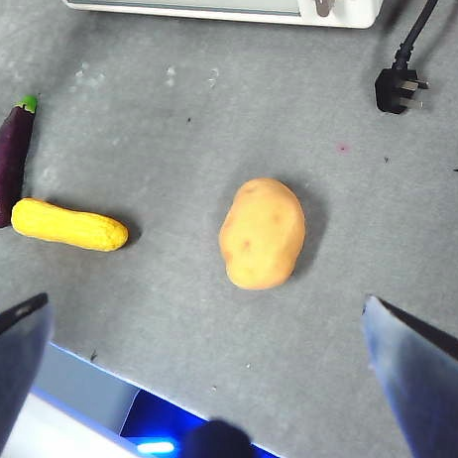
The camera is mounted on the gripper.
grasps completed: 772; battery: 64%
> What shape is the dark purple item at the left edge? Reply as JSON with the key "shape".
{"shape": "elongated"}
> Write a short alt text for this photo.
A view down between gripper fingers at vegetables and a power plug on a grey surface.
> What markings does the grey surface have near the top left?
A few pale, whitish smudges
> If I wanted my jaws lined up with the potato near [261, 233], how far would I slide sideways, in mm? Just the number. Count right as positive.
40
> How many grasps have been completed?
772 grasps
